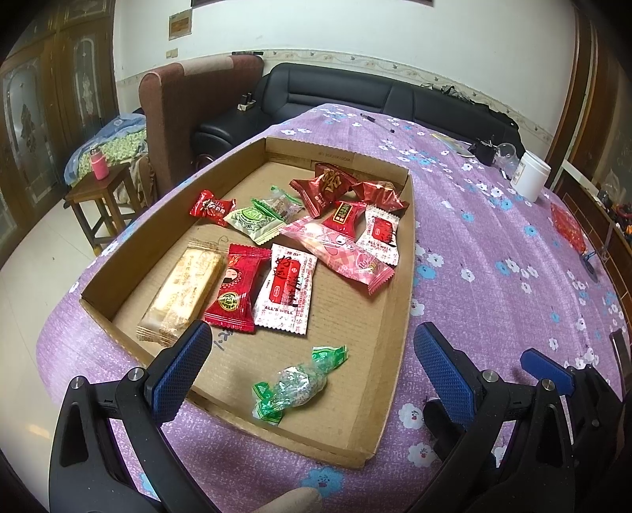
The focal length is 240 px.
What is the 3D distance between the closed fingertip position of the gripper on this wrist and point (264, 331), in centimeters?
4.4

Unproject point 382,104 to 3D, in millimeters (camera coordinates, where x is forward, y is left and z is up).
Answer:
(1236, -425, 943)

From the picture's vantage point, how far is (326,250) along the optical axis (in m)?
0.188

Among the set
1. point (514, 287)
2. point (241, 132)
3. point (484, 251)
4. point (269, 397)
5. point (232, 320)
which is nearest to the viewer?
point (269, 397)

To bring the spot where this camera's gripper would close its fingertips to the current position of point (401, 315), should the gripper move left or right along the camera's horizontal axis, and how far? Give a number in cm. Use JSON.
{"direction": "right", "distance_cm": 5.6}

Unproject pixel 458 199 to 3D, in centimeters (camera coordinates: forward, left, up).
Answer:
(32.1, -22.5, 9.1)

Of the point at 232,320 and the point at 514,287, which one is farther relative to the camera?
the point at 514,287

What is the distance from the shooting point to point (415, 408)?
129 mm

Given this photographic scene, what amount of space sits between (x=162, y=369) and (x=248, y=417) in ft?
0.179

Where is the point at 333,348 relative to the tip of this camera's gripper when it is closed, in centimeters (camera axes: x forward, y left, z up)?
(1.8, -1.4, -2.3)

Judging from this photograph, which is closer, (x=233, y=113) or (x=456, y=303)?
(x=456, y=303)

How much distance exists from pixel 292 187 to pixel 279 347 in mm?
173

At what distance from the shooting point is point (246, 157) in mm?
284

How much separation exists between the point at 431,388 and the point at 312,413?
0.279 ft

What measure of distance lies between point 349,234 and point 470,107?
5.358ft

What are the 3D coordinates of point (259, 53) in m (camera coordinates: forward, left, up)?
(1.314, 0.402, 1.547)

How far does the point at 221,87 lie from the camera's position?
1.114 meters

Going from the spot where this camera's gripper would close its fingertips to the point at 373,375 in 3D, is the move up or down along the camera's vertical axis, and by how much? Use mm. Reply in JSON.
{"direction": "down", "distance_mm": 39}

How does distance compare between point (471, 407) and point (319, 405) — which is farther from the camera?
point (319, 405)

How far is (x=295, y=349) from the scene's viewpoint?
0.151m

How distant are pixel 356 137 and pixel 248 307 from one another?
1.390ft

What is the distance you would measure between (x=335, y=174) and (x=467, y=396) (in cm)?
23.9

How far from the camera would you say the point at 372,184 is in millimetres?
251

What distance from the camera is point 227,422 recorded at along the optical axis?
0.283ft

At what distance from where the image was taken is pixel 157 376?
6.4cm

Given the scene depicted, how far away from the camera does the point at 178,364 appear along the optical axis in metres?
0.075

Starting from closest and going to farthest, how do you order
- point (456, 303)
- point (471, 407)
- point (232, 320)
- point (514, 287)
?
point (471, 407) < point (232, 320) < point (456, 303) < point (514, 287)
